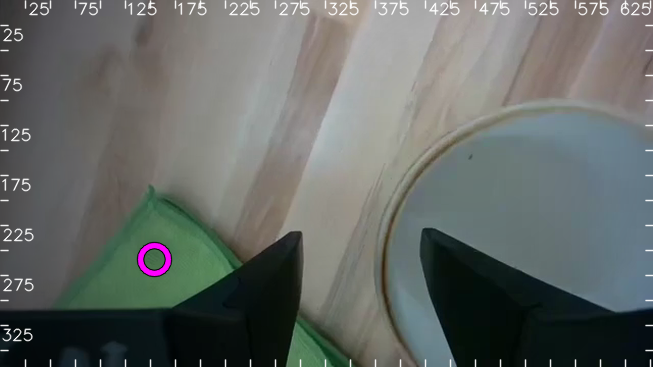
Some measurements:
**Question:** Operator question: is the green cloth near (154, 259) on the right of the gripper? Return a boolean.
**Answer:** false

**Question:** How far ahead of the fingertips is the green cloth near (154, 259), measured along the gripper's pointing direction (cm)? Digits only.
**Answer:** 8.5

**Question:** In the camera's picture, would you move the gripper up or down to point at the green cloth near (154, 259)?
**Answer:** down

